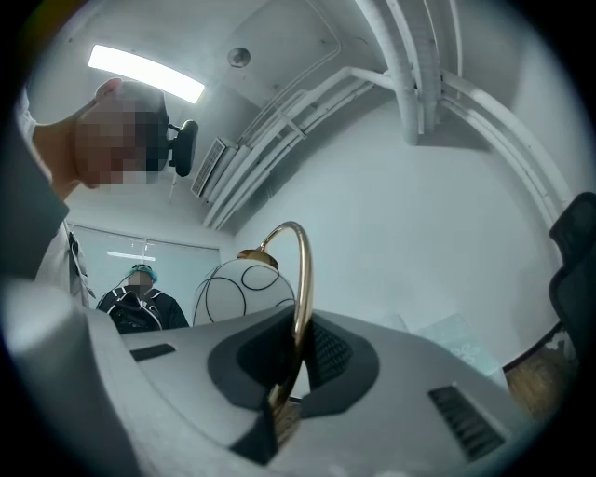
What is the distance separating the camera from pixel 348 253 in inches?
43.18

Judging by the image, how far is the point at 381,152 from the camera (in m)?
1.028

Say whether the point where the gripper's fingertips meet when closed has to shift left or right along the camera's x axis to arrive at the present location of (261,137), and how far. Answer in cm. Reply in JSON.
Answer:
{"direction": "left", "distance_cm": 40.0}

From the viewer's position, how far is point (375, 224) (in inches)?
39.26

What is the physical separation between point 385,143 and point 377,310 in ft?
4.558

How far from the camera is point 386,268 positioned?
896 millimetres

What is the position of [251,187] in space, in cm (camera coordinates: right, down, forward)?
(-62.3, -62.8, 172.1)

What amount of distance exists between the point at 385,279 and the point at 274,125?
167.4cm

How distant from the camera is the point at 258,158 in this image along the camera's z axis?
1.513m

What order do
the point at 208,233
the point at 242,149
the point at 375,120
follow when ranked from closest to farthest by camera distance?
the point at 375,120 → the point at 242,149 → the point at 208,233

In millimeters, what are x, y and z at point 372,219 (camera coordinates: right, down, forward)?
(569, -129, 1016)

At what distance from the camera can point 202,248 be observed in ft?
6.203

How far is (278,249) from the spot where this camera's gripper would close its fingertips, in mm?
1524

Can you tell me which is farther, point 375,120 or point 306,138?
point 306,138

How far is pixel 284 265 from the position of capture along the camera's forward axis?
4.956 ft

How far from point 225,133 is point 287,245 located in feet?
5.834

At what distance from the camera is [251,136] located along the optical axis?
142.6 centimetres

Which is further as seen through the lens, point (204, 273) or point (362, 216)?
point (204, 273)

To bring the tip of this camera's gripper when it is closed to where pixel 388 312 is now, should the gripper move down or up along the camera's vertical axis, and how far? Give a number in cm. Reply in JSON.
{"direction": "down", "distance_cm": 49.0}

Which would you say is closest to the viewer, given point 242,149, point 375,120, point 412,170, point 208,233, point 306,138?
point 412,170

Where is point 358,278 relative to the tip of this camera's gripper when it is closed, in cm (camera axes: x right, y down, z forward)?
(45.6, 27.2, 90.7)

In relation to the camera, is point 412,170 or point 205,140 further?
point 205,140

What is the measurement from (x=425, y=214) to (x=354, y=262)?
630 millimetres

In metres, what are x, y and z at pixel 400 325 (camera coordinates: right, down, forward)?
(0.693, 0.615, 0.742)

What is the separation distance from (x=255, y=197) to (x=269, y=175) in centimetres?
42.0

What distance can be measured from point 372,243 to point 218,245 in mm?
2186

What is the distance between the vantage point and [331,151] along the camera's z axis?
4.493ft
